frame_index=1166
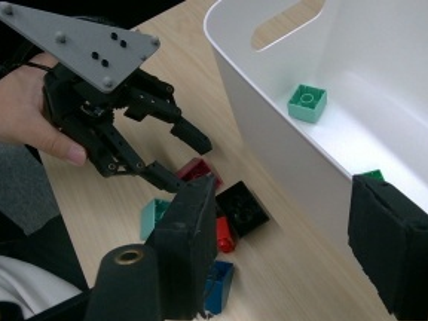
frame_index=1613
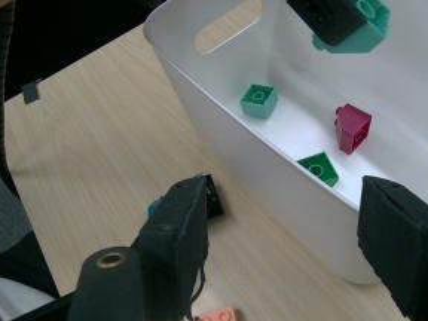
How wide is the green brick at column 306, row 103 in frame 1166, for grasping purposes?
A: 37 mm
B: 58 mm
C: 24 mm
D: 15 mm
A: 37 mm
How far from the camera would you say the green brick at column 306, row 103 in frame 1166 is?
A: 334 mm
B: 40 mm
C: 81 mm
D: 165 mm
A: 334 mm
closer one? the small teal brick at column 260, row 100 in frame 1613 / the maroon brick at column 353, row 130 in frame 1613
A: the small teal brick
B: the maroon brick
B: the maroon brick
